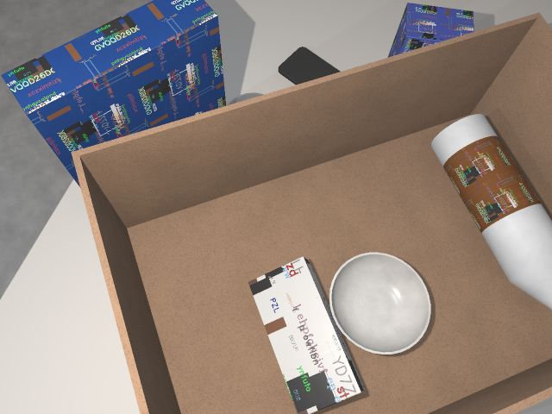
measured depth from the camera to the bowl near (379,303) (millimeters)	702
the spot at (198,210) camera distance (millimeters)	752
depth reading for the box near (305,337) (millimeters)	635
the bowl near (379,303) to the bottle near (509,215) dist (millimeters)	212
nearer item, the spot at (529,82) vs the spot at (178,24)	spot at (178,24)
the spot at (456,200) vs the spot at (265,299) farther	spot at (456,200)
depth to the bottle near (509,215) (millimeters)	680
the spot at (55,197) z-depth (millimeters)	1491
